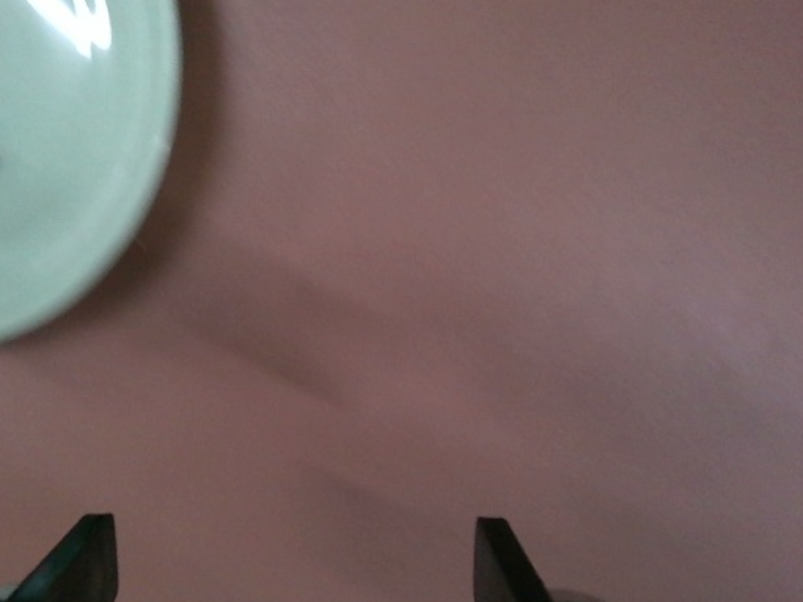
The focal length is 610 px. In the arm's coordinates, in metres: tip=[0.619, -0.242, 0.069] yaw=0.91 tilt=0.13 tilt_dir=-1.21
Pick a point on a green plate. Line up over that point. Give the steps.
Green plate: at (57, 54)
Going straight down, the gripper lands at: (319, 444)
Error right in the picture: about -0.088 m
Error up in the picture: about 0.144 m
Picture right, in the arm's axes = (cos(yaw), sin(yaw)) = (cos(0.91), sin(0.91)) = (0.614, 0.790)
Picture up, in the arm's axes = (-sin(yaw), cos(yaw)) = (-0.790, 0.614)
Move = error right * picture right + error up * picture up = -0.088 * (0.614, 0.790) + 0.144 * (-0.790, 0.614) = (-0.168, 0.019) m
New position = tip + move = (0.619, -0.242) + (-0.168, 0.019) = (0.451, -0.223) m
Distance to move = sqrt((-0.168)^2 + 0.019^2) = 0.169 m
Lined up before moving (within 0.02 m)? 0.169 >= 0.02, so no
